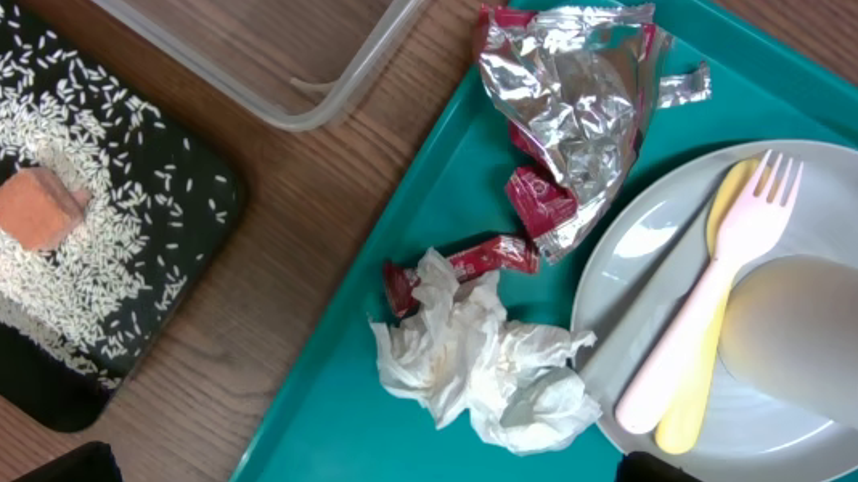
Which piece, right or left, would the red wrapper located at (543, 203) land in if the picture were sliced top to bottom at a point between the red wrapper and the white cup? left
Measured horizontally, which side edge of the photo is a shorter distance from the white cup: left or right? right
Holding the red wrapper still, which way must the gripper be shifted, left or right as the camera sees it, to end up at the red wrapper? right
